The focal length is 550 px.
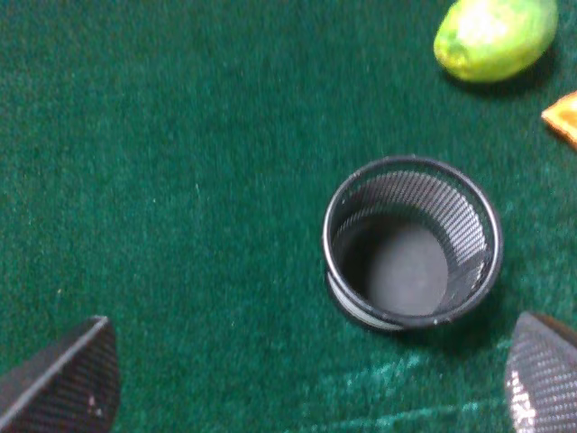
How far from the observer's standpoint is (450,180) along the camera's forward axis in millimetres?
289

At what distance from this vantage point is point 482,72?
369 mm

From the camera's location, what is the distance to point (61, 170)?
392mm

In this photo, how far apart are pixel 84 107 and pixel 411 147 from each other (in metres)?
0.239

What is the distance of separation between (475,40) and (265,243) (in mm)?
189

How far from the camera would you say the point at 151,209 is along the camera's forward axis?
379 mm

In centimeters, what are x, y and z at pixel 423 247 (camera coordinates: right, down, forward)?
(8.8, 2.2, 35.7)

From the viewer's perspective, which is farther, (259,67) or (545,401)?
(259,67)

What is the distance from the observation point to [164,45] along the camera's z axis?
1.374 feet

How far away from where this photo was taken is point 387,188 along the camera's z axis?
31.5 cm

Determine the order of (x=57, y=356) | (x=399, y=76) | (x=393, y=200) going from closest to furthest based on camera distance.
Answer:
(x=57, y=356) → (x=393, y=200) → (x=399, y=76)

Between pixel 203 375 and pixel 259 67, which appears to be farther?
pixel 259 67

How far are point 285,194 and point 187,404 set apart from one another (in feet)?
0.488

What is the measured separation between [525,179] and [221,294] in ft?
0.716

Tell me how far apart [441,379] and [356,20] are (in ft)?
0.865

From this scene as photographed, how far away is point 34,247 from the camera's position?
0.376 metres

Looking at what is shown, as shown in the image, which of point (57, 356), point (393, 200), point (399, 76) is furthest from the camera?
point (399, 76)

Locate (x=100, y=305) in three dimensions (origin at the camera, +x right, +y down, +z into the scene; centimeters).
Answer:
(-12.3, 6.0, 36.1)

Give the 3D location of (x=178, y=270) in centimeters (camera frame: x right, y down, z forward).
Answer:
(-7.3, 3.8, 36.5)

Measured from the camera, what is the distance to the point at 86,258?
1.218 ft

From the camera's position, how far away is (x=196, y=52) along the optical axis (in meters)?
0.416

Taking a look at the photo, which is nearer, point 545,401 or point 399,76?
point 545,401

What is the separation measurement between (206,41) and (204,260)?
17.0cm
